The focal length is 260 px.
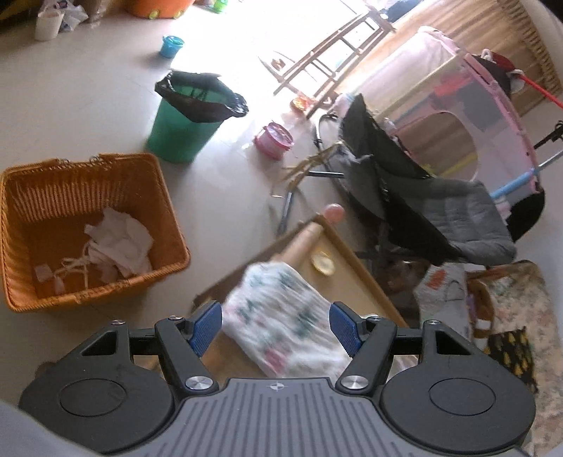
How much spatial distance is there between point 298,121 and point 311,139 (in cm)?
15.3

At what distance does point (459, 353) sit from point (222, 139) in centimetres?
110.7

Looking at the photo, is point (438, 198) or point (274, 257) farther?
point (438, 198)

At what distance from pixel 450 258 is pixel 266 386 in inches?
35.77

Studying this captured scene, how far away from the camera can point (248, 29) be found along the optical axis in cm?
192.6

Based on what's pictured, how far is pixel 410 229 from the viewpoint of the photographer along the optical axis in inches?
27.65

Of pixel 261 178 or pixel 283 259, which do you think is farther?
pixel 261 178

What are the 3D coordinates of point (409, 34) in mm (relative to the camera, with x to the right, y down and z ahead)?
(873, -1388, 1171)

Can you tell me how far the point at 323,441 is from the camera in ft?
0.129

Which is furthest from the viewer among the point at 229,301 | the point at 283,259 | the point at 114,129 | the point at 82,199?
the point at 114,129

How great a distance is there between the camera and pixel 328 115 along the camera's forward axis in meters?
1.704

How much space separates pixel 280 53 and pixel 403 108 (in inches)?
55.08

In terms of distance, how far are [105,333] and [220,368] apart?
0.143 meters

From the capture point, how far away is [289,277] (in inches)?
11.02

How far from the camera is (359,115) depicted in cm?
86.6

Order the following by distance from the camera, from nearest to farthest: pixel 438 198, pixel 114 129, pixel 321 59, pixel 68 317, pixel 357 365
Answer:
pixel 357 365 < pixel 68 317 < pixel 114 129 < pixel 438 198 < pixel 321 59

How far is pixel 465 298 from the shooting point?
3.039ft

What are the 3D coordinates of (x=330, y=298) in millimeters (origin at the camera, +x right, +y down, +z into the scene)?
(64, 68, 315)

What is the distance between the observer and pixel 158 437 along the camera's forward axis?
1.48 inches

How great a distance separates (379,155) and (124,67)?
1188mm

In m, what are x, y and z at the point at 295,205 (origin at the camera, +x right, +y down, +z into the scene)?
(0.072, -0.159, 1.102)

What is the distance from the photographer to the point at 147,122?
0.815m

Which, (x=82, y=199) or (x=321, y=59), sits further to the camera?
(x=321, y=59)
